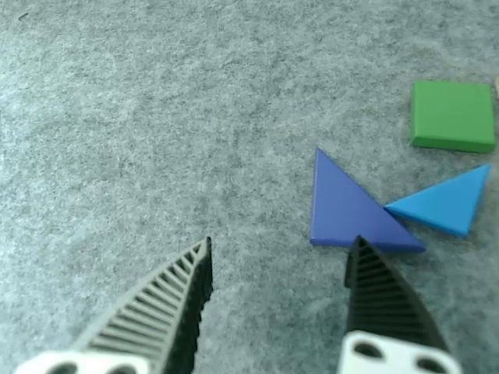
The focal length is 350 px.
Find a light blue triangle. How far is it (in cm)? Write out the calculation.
Location: (444, 204)
Endpoints: (436, 184), (456, 234)
Size in the image = sqrt((456 - 436)^2 + (234 - 184)^2) = 54 px
True size: about 2.0 cm
Distance = focal length * true size / size in the image = 350 * 2.0 / 54 = 13.0 cm
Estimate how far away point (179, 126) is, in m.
0.181
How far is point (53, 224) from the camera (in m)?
0.179
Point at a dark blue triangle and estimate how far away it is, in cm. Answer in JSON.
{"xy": [343, 210], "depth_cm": 14.0}
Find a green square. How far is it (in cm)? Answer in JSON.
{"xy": [452, 115], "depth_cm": 14.7}
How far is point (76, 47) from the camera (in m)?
0.222
